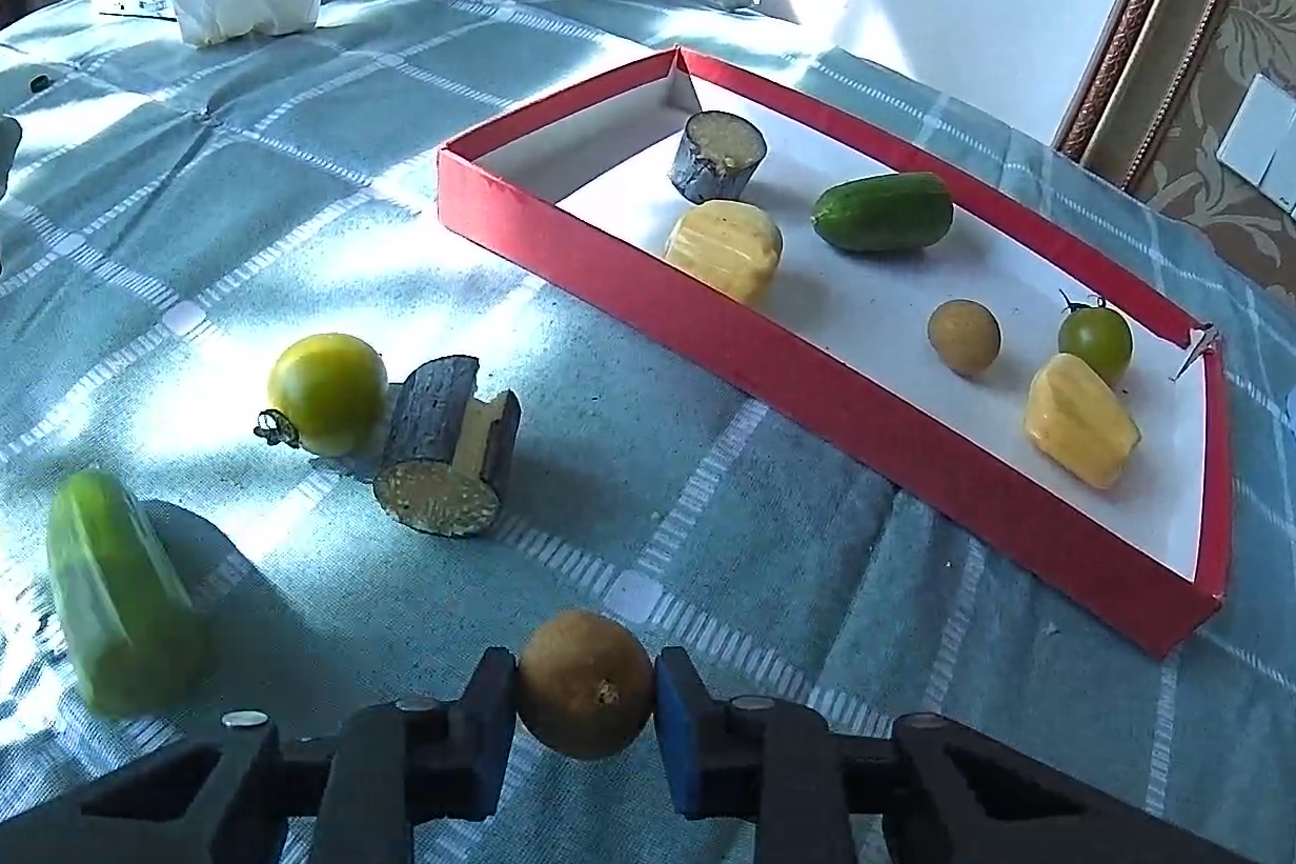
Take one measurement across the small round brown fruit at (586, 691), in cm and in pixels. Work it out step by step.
Actual span ≈ 2.7 cm
Endpoints: (586, 610), (586, 760)
Apparent span = 760 - 610 = 150 px
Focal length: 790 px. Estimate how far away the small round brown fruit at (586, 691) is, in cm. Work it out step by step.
Depth = focal length × actual span / apparent span = 790 × 2.7 / 150 = 14.2 cm
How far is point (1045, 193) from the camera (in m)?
0.417
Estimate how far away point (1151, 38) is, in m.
0.417
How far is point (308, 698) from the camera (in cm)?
17.6
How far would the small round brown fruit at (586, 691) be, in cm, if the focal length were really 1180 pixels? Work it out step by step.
Depth = focal length × actual span / apparent span = 1180 × 2.7 / 150 = 21.2 cm
